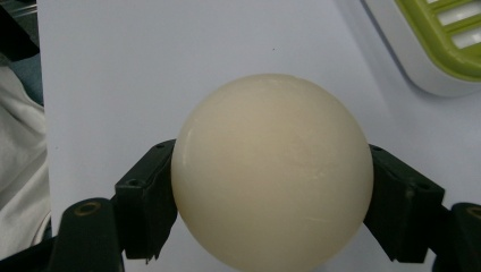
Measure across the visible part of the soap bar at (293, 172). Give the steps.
Real size ≈ 6.2 cm
Edges: (171, 172), (372, 172)
Size in pixels = 372 − 171 = 201 px
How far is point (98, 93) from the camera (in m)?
0.169
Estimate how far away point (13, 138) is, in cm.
24.0
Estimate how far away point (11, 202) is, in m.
0.222
